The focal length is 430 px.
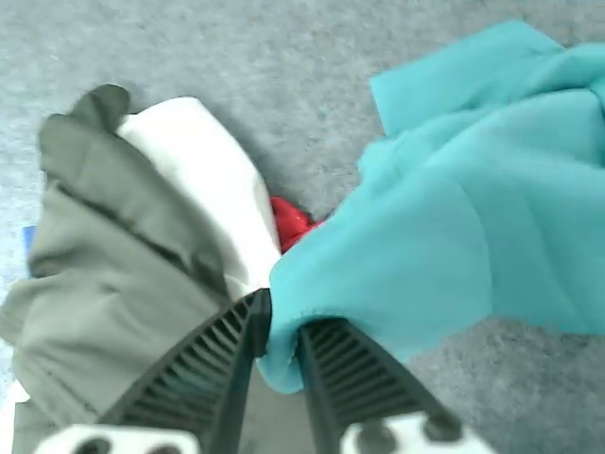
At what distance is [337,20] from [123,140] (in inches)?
6.97

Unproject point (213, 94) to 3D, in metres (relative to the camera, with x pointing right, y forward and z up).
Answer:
(-0.068, 0.332, 0.104)

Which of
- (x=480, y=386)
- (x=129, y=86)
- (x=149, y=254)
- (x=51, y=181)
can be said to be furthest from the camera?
(x=129, y=86)

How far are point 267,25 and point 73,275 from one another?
231 millimetres

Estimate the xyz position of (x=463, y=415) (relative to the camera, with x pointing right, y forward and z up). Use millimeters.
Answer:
(102, 270, -118)

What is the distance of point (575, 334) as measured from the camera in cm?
26.2

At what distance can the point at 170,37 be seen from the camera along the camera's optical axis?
0.345 m

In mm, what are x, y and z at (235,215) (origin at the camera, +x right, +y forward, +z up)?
(-41, 268, 8)

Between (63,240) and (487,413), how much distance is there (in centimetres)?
29.4

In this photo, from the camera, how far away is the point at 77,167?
285 mm

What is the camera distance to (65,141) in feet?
0.939

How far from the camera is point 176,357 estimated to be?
0.322 ft

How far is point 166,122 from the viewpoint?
305 millimetres

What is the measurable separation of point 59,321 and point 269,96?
0.693 feet

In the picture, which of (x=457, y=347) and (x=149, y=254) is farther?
(x=457, y=347)

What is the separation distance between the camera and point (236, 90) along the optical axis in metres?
0.328

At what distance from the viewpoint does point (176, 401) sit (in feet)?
0.278

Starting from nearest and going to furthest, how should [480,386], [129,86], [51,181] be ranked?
[480,386] < [51,181] < [129,86]

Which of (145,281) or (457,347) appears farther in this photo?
(457,347)

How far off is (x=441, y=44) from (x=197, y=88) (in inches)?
7.26

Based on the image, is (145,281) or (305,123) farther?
(305,123)

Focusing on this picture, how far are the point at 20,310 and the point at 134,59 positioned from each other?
21.2 centimetres

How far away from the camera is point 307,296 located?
123 mm
